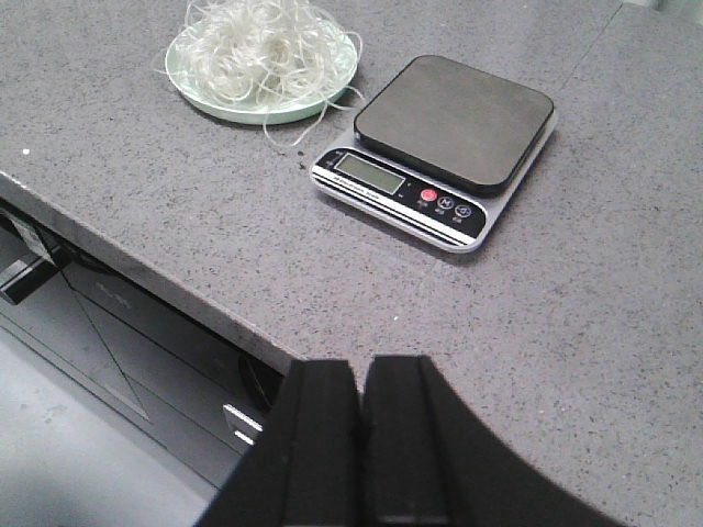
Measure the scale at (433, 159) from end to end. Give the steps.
Real span ≈ 14.1 cm
Opposite edges: (364, 108), (517, 185)
Span in the image = √((517 - 364)² + (185 - 108)²) = 171 px
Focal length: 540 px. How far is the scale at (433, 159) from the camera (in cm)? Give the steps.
Distance from the camera = focal length · real span / span in the image = 540 · 14.1 / 171 = 44.5 cm
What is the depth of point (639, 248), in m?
0.420
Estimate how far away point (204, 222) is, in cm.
41.6
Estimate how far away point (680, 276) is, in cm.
40.4
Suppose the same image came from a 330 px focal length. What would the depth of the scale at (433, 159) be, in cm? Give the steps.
Distance from the camera = focal length · real span / span in the image = 330 · 14.1 / 171 = 27.2 cm
